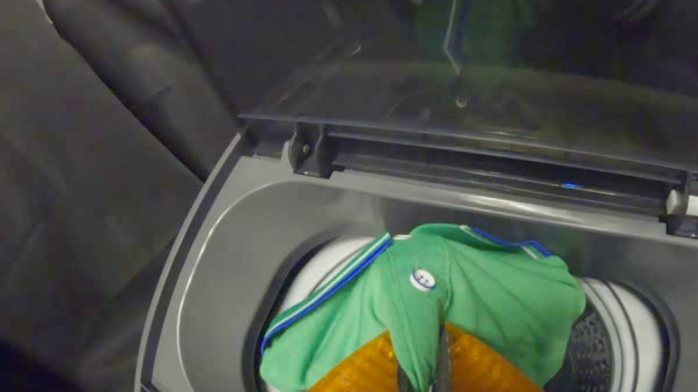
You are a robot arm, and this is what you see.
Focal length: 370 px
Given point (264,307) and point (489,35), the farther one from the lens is point (264,307).
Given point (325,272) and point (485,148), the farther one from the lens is point (325,272).
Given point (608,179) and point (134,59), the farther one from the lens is point (134,59).
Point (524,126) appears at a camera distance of 16.5 cm.
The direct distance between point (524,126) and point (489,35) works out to 5.8 cm.
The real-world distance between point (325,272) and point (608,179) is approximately 18.4 cm.
